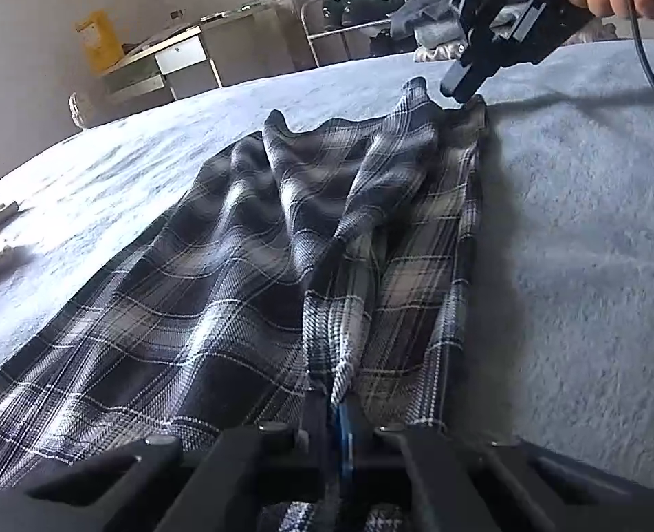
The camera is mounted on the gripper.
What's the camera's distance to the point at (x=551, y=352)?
It's about 159 millimetres away.
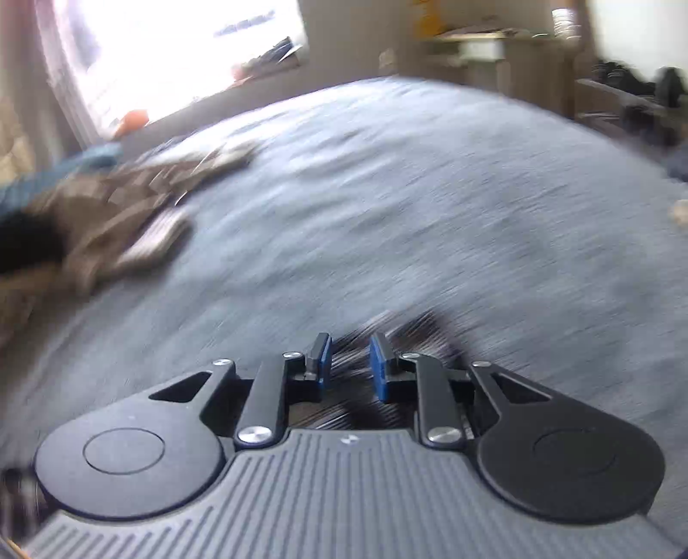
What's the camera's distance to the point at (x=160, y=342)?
It's about 230 millimetres away.
